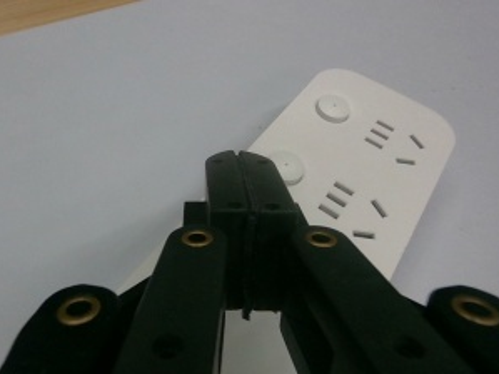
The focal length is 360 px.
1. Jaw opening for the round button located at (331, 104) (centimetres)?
1.5 centimetres
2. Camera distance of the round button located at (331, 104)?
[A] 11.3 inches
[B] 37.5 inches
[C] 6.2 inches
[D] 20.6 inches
C
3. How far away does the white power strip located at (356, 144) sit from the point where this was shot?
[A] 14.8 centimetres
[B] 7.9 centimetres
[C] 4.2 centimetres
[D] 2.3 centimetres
A
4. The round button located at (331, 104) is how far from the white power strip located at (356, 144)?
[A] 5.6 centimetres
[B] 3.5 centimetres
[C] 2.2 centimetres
C
